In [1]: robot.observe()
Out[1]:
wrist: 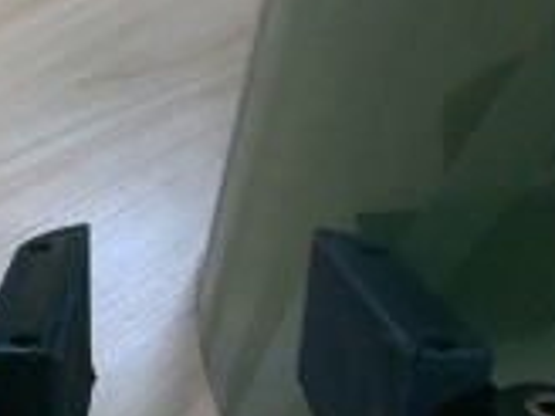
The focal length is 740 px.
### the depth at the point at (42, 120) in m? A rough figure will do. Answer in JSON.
{"estimate_m": 0.22}

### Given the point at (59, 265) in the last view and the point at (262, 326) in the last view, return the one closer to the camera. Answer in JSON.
{"estimate": "point at (59, 265) in the last view"}

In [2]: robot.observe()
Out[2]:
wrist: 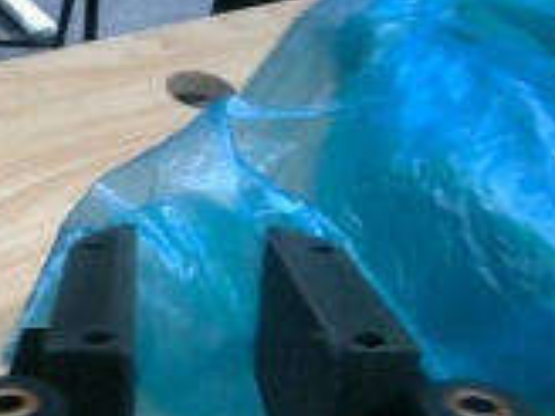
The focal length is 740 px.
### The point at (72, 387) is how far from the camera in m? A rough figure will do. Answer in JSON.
{"estimate_m": 0.07}

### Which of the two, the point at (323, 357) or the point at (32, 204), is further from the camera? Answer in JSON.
{"estimate": "point at (32, 204)"}

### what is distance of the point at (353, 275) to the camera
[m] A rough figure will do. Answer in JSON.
{"estimate_m": 0.09}

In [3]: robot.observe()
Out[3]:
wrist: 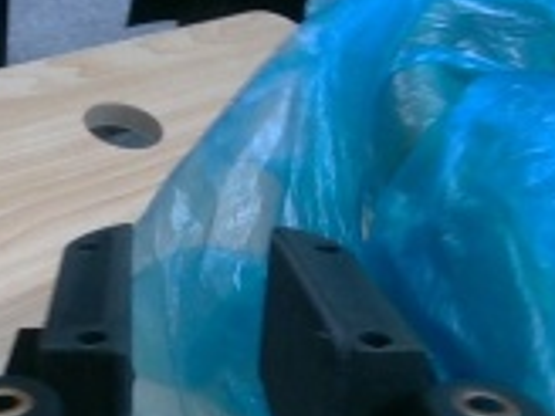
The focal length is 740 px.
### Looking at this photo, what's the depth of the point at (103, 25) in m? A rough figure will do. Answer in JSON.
{"estimate_m": 1.87}

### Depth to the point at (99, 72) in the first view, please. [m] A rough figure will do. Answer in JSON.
{"estimate_m": 0.24}

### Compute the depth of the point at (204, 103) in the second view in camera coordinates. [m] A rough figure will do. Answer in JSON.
{"estimate_m": 0.50}

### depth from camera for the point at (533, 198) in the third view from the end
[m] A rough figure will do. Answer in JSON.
{"estimate_m": 0.10}

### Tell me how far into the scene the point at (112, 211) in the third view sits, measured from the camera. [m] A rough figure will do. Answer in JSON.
{"estimate_m": 0.38}

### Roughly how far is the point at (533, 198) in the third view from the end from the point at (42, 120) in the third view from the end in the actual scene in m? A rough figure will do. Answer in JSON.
{"estimate_m": 0.16}

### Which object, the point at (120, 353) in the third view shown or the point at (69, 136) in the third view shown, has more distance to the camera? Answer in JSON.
{"estimate": "point at (69, 136) in the third view shown"}

